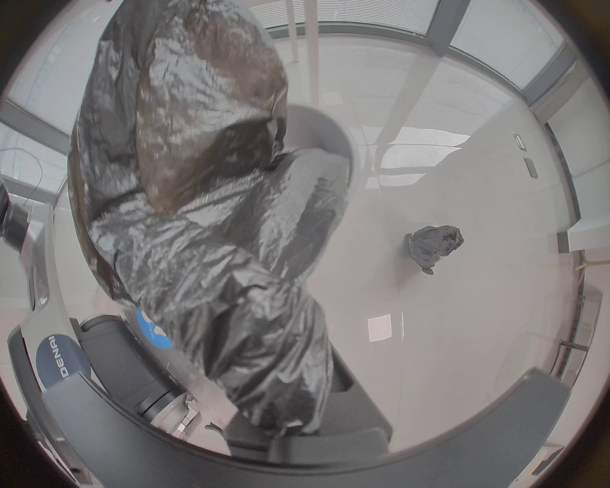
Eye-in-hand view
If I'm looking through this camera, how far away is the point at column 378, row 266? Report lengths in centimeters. 40.1
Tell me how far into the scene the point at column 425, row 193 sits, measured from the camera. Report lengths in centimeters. 40.6
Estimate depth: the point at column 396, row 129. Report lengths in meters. 0.429
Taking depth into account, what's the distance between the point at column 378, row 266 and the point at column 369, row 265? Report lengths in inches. 1.0
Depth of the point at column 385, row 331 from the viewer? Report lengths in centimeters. 38.4
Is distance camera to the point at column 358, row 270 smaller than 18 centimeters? no
